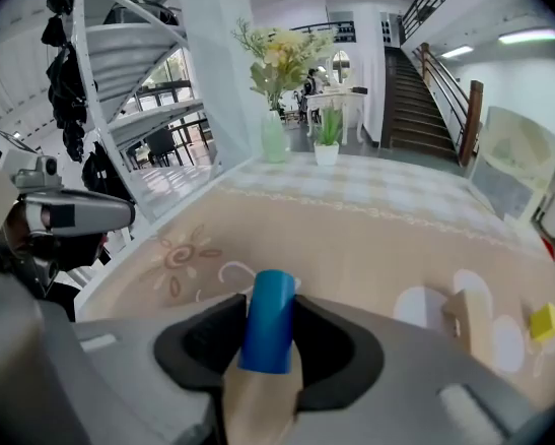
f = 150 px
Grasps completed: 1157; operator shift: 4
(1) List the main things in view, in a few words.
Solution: Gripper, cylinder, blocks, table, plants, shelves, staircase
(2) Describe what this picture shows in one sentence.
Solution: A gripper holds a small object above a table with a patterned cloth, with plants at the table's far side and a staircase in the background of a bright room.
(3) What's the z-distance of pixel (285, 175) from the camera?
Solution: About 31.6 centimetres
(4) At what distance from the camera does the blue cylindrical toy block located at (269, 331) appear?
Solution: About 8.3 centimetres
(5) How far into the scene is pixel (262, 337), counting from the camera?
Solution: About 8.1 centimetres
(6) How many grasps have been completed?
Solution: 1157 grasps have been completed.
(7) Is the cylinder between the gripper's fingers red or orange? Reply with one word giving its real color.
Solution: Blue
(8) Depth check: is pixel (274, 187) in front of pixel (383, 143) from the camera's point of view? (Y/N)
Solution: Y
